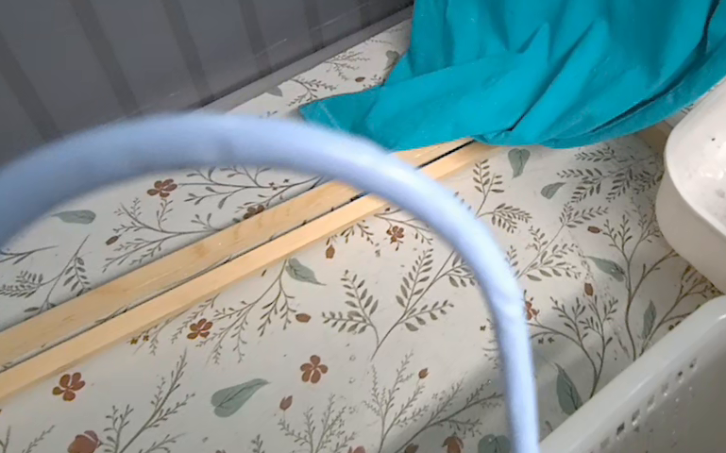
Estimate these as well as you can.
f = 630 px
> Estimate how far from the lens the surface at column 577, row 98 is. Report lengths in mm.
424
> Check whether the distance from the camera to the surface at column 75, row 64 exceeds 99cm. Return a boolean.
false
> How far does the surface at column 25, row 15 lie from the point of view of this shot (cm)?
49.4
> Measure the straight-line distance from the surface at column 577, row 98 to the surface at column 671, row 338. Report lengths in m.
0.187
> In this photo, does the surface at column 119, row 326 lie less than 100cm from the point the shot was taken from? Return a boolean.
true
